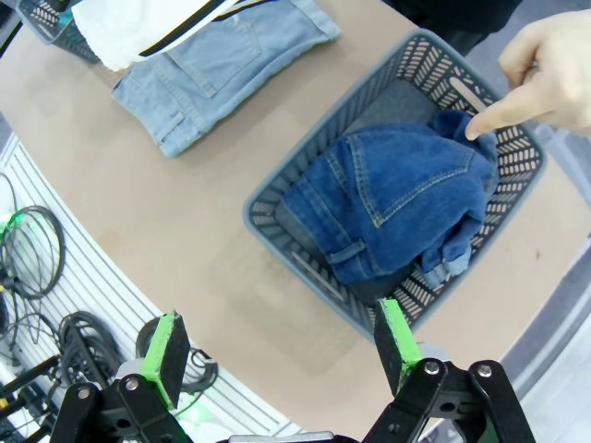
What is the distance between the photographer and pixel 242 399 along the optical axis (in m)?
0.628

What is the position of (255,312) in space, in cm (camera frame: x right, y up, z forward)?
(-5.8, -11.9, 47.2)

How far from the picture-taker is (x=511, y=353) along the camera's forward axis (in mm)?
1293

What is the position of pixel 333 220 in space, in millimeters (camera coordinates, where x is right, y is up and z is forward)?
(46, 12, 407)

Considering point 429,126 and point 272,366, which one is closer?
point 429,126

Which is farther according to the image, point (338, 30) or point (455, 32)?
point (455, 32)

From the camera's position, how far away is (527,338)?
4.209 ft

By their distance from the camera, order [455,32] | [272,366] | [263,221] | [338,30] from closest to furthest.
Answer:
[263,221] < [338,30] < [272,366] < [455,32]

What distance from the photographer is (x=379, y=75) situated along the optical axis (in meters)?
0.350

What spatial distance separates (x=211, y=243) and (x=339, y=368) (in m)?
0.263

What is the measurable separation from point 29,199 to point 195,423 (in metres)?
0.671

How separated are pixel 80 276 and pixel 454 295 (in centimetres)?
74.4

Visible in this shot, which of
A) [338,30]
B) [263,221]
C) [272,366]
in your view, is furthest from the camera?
[272,366]

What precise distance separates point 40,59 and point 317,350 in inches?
30.61

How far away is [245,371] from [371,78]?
43.4 centimetres

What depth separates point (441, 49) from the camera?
32.2 centimetres

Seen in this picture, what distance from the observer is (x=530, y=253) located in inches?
17.15

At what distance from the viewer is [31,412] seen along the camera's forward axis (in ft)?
1.960

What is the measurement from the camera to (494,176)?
37.2 centimetres

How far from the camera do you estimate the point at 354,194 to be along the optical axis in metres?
0.367

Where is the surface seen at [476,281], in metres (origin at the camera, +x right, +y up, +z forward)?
(0.269, -0.077, 0.445)

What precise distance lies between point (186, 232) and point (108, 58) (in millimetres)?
280
